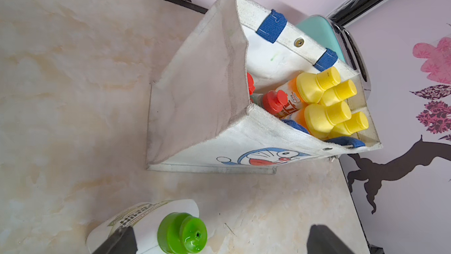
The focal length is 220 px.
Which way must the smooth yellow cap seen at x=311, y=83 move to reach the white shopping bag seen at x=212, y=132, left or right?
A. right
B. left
B
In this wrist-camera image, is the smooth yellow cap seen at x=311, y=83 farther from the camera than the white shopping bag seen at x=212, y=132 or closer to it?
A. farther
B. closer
A
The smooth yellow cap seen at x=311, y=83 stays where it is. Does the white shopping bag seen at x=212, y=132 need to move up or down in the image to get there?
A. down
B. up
B
